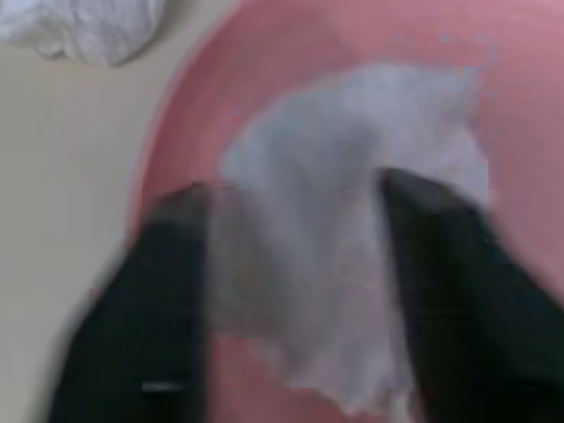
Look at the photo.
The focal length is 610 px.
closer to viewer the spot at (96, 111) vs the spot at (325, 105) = spot at (325, 105)
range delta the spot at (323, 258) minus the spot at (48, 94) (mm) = -61
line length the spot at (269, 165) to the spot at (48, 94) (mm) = 90
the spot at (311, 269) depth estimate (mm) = 103
